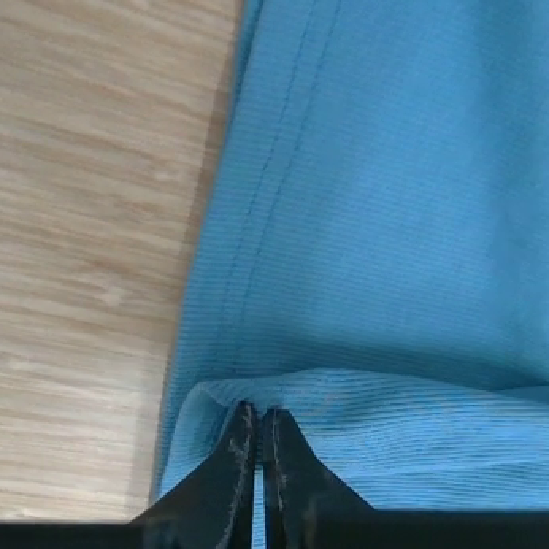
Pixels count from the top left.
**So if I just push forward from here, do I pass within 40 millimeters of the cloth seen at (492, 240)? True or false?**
False

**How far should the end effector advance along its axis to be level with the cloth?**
Roughly 48 millimeters

